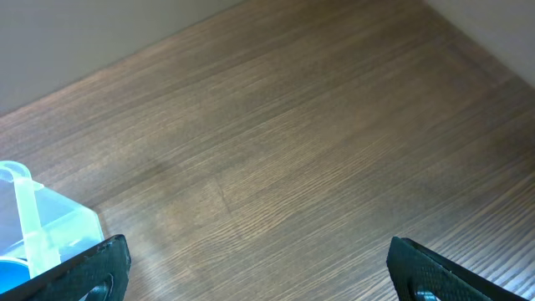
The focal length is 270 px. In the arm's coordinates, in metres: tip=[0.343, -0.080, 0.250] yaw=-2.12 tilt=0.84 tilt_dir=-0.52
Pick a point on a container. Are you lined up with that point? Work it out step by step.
Container: pixel (32, 218)
Going straight down, the gripper lands at: (273, 263)
Gap right in the picture ≈ -0.208 m
Gap up in the picture ≈ 0.032 m
Picture right, in the arm's axes = (cos(yaw), sin(yaw)) = (cos(-2.12), sin(-2.12)) = (-0.522, -0.853)
Picture up, in the arm's axes = (-sin(yaw), cos(yaw)) = (0.853, -0.522)
Move = gap right · picture right + gap up · picture up = -0.208 · (-0.522, -0.853) + 0.032 · (0.853, -0.522) = (0.136, 0.161) m
Target = tip + move = (0.343, -0.080) + (0.136, 0.161) = (0.479, 0.081) m
Length of the move = √(0.136² + 0.161²) = 0.211 m
Lined up (within 0.02 m)? 0.211 ≥ 0.02, so no
